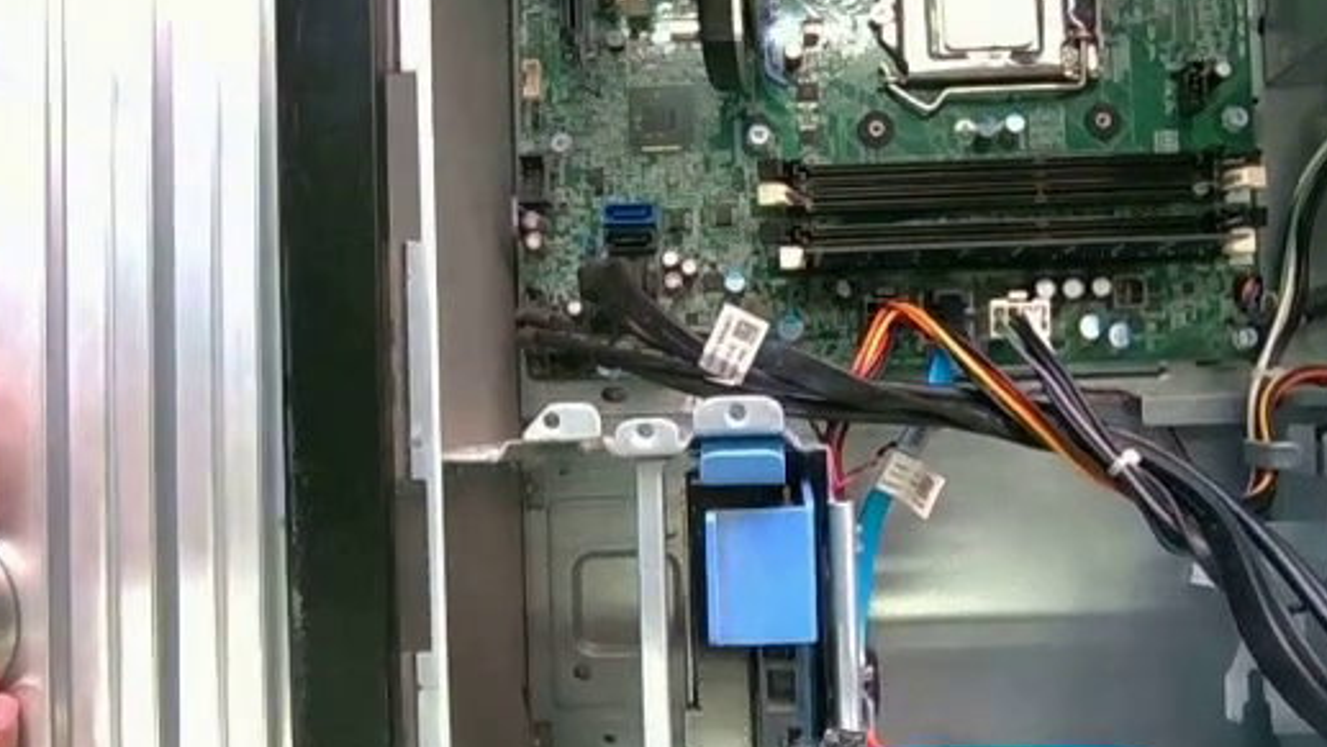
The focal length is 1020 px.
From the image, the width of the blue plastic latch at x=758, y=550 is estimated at 0.021 meters.
